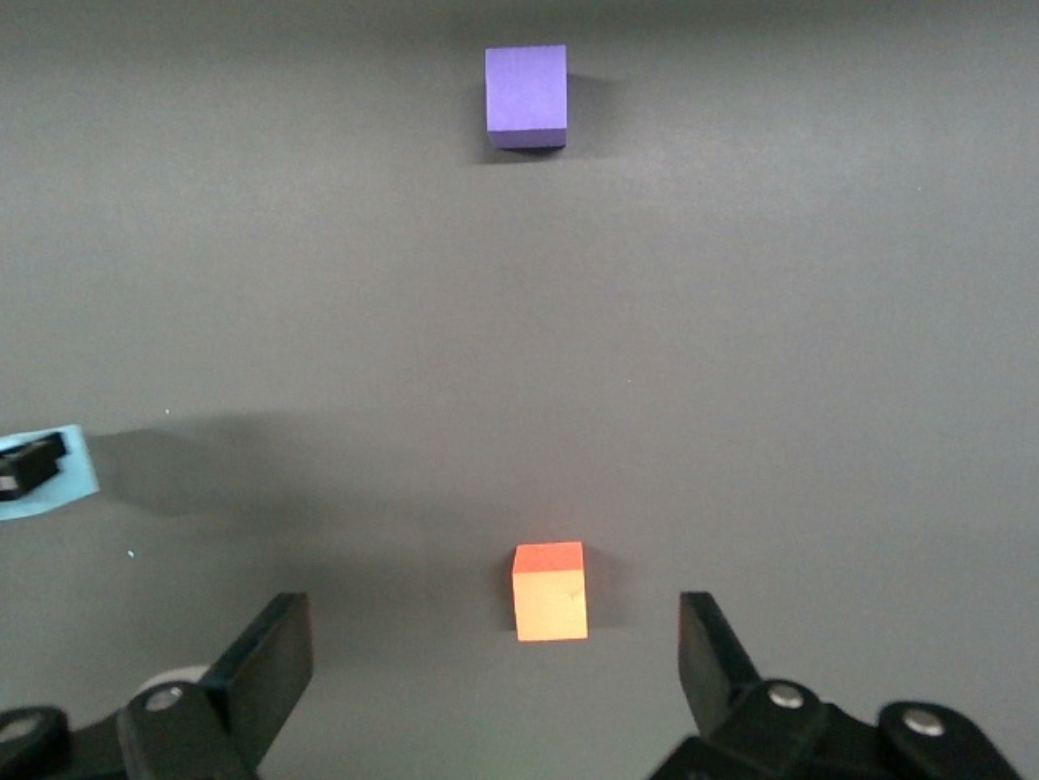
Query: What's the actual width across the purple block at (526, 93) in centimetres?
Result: 6.2 cm.
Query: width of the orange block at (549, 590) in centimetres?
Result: 6.0 cm.
